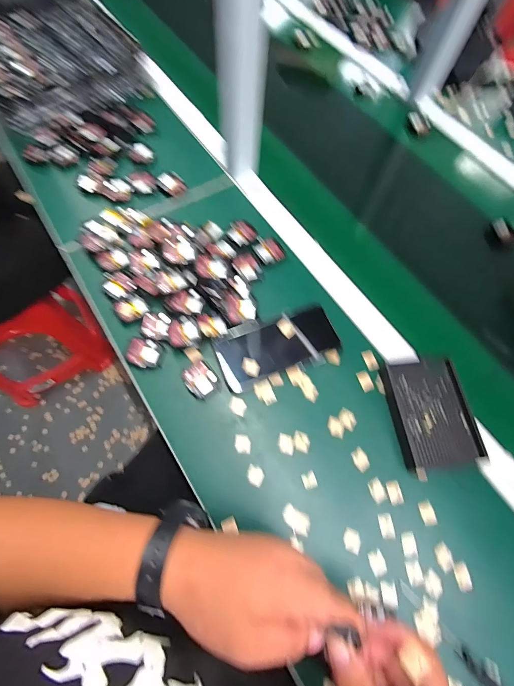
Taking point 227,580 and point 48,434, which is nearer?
point 227,580

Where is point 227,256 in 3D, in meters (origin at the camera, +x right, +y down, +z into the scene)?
(-0.043, -0.125, 0.464)

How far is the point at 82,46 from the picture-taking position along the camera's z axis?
0.597m

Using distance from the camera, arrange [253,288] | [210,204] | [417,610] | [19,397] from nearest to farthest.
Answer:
[417,610] < [253,288] < [210,204] < [19,397]

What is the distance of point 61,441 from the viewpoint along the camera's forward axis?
104.5cm

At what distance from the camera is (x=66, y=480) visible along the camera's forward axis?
0.995 m

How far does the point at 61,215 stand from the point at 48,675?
0.545 metres

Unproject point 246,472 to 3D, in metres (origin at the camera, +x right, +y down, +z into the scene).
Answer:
(-0.013, 0.153, 0.372)

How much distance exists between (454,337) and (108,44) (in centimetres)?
90.5

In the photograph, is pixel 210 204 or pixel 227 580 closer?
pixel 227 580

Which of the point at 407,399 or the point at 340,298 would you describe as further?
the point at 340,298

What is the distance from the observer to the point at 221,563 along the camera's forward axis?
9.14 inches

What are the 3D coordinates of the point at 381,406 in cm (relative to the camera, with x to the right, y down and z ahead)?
(16.0, 8.2, 41.0)

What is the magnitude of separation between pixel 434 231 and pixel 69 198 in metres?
0.792

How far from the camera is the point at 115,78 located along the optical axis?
59.6 cm

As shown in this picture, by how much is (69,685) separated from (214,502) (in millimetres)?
195

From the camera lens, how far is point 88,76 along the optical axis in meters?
0.588

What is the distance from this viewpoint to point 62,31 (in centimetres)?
61.1

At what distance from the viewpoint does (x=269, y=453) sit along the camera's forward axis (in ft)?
1.257

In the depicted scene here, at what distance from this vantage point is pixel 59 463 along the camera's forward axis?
1.019 m

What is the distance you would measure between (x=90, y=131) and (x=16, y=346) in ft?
2.932

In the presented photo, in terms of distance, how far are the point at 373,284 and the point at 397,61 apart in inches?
20.98

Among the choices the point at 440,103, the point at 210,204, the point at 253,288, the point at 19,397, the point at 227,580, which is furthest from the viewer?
the point at 19,397
